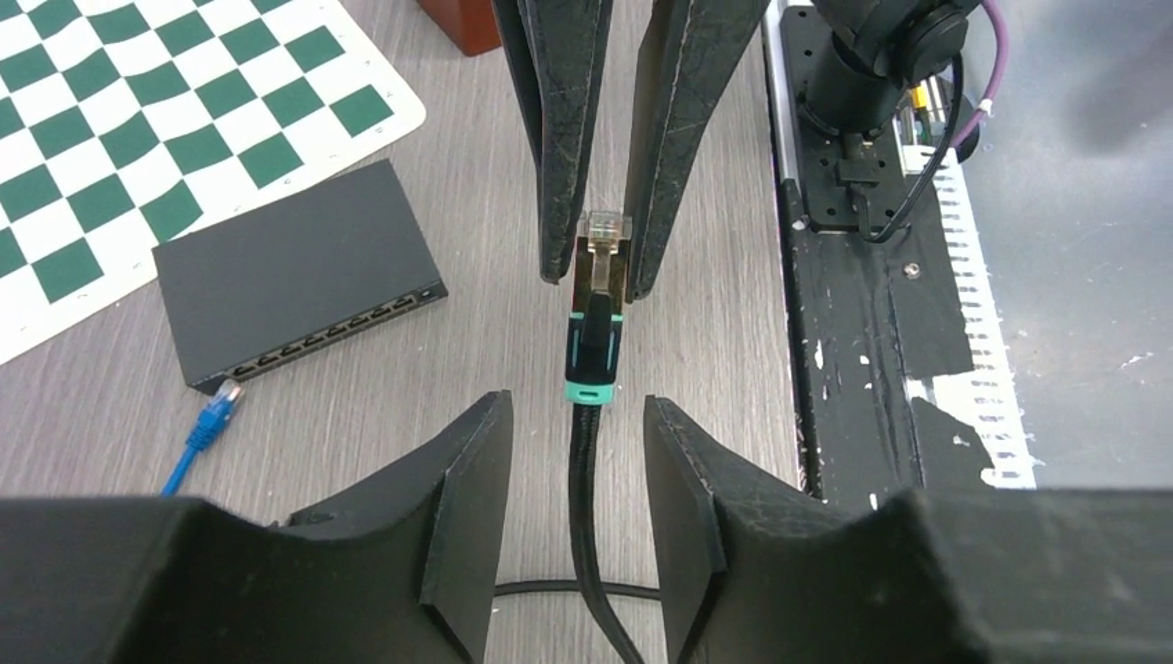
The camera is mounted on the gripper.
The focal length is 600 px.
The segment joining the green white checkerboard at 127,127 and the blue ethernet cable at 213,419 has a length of 0.25 m.
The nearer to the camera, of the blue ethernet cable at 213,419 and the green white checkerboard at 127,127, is the blue ethernet cable.
